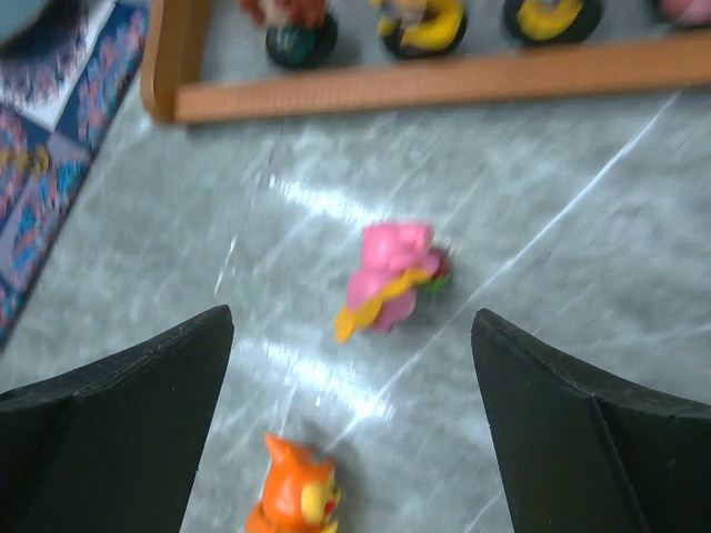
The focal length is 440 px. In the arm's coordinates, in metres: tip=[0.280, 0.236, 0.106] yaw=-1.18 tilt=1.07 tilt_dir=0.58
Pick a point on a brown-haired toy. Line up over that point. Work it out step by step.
Brown-haired toy: pixel (302, 30)
Spot straight below the gripper: (391, 323)
Error right in the image: about -0.048 m
Error up in the image: about 0.157 m
Image right, in the arm's axes = (cos(yaw), sin(yaw)) = (cos(-1.18), sin(-1.18)) = (0.381, -0.925)
Image up, in the arm's axes = (-sin(yaw), cos(yaw)) = (0.925, 0.381)
Move = error right * image right + error up * image up = -0.048 * (0.381, -0.925) + 0.157 * (0.925, 0.381) = (0.127, 0.104) m
Goal = tip + move = (0.280, 0.236) + (0.127, 0.104) = (0.407, 0.340) m
Length of the move = sqrt(0.127^2 + 0.104^2) = 0.164 m
Lined up already (within 0.02 m)? 0.164 >= 0.02, so no
